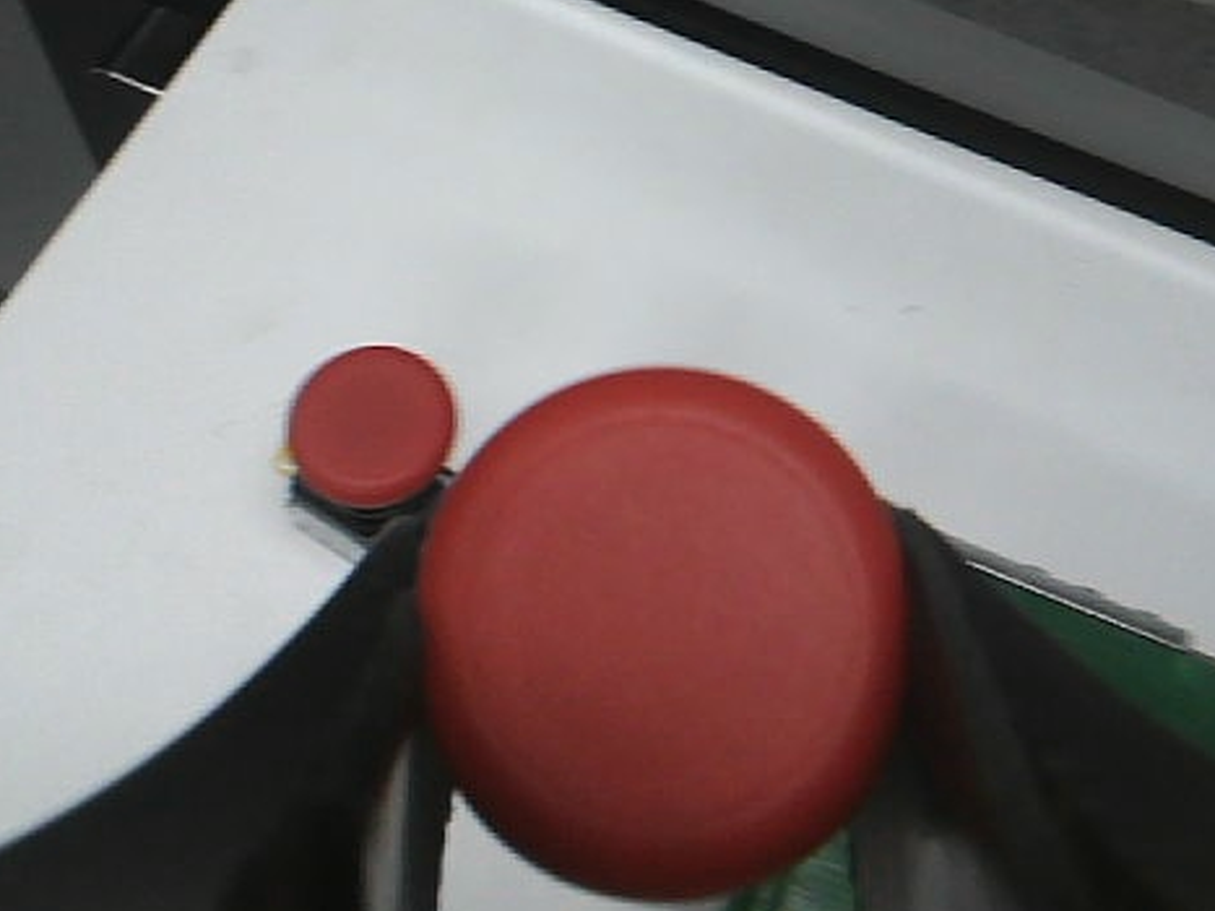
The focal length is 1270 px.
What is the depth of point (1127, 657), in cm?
28.6
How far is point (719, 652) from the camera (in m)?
0.100
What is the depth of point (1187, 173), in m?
0.413
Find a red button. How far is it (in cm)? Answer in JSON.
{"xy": [662, 584], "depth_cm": 10.2}
